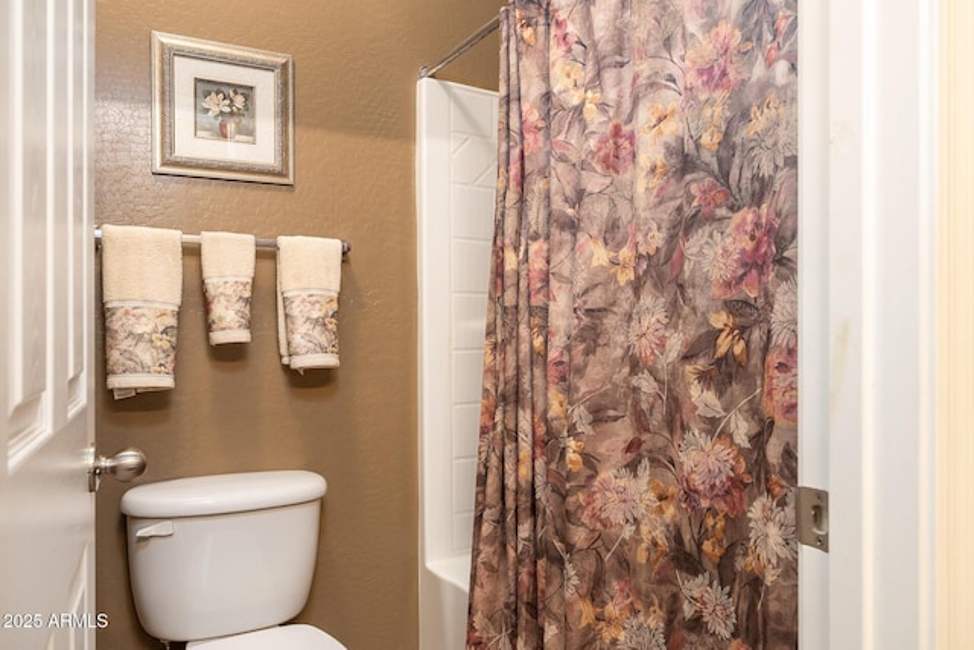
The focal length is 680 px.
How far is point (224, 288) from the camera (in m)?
1.648
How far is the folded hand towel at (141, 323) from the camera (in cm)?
155.3
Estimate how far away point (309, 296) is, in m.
1.740
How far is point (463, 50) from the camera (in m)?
1.874
